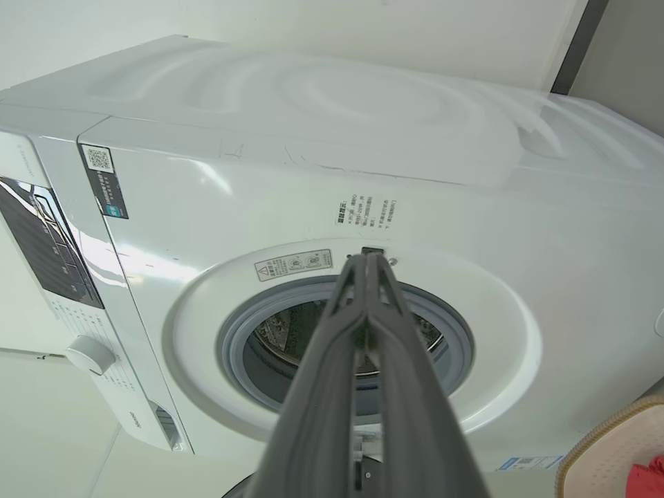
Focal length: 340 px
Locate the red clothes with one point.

662,478

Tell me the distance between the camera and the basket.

37.9 centimeters

